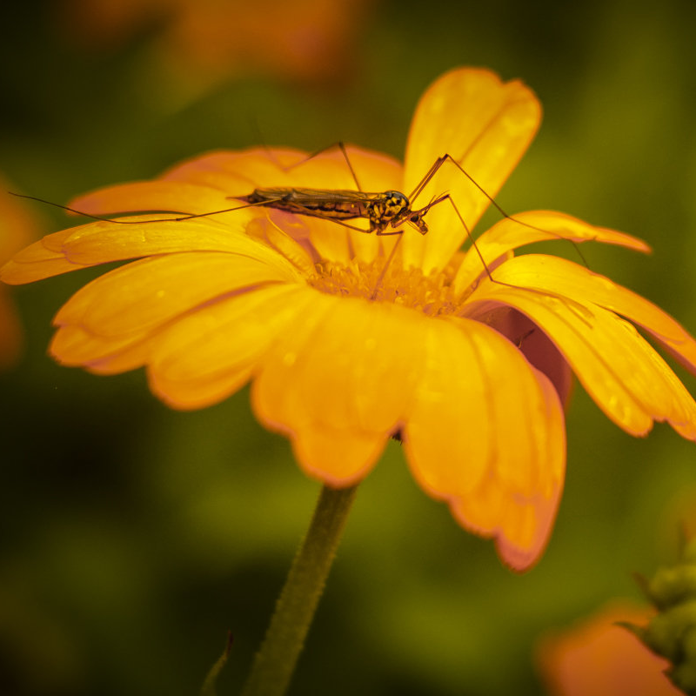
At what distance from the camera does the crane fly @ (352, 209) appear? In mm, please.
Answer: Roughly 99 millimetres from the viewpoint.
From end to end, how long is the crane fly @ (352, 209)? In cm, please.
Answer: About 4.5 centimetres, I think.
